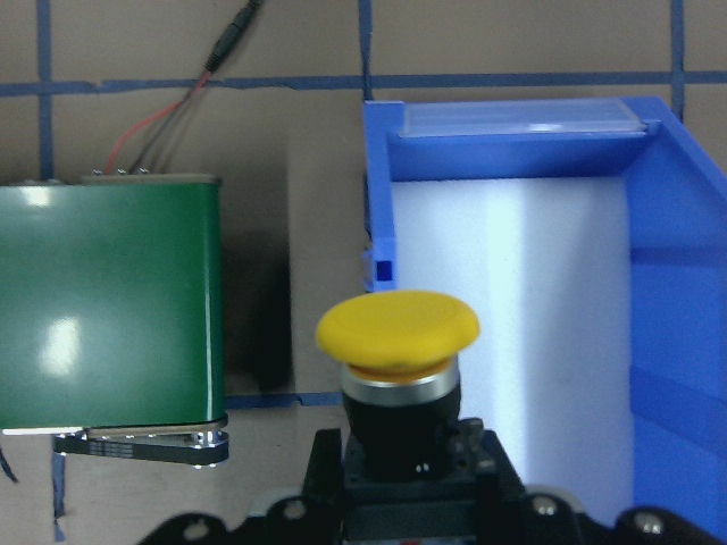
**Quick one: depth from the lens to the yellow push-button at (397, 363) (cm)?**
12.3

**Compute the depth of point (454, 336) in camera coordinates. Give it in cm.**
12.8

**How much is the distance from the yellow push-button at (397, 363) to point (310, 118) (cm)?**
30.7

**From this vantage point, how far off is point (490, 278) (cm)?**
37.2

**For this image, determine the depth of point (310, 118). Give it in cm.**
39.4

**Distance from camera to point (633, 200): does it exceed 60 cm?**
No

